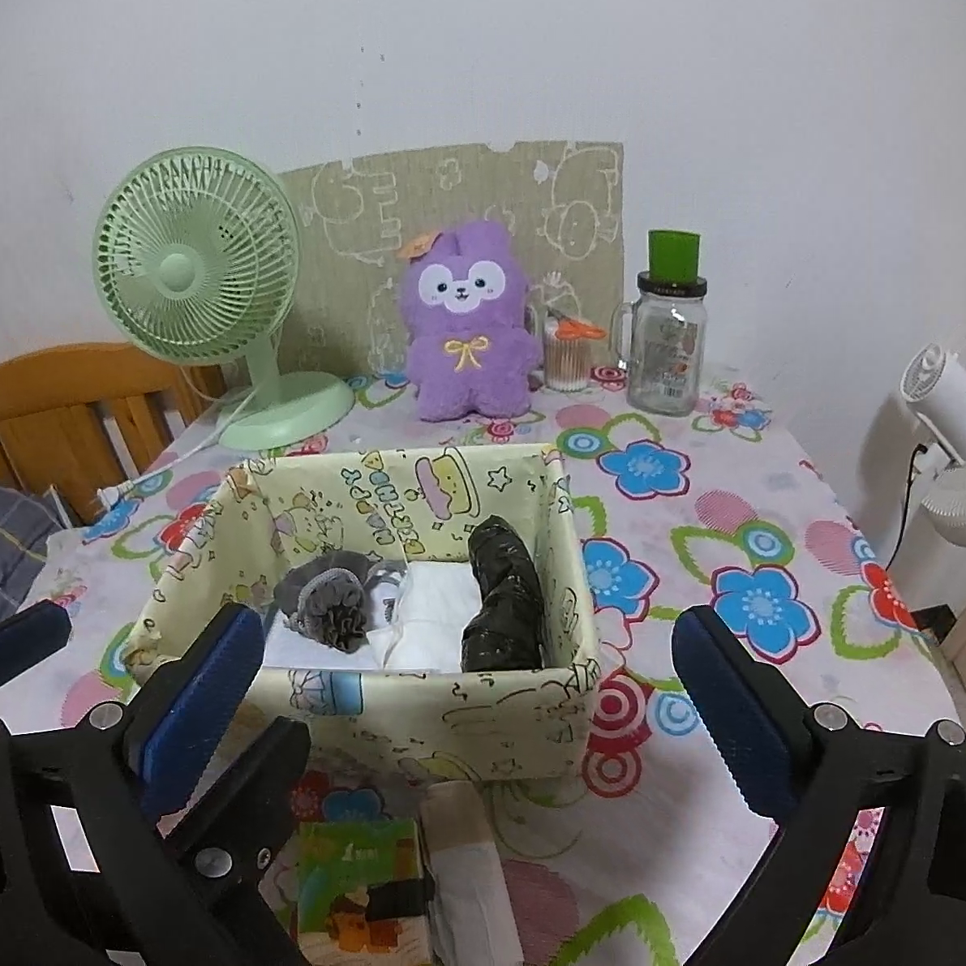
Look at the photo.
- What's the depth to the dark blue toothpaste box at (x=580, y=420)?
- The camera can't see the dark blue toothpaste box from here.
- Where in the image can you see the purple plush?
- (x=467, y=326)
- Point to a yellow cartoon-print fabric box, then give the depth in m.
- (x=512, y=715), 0.162 m
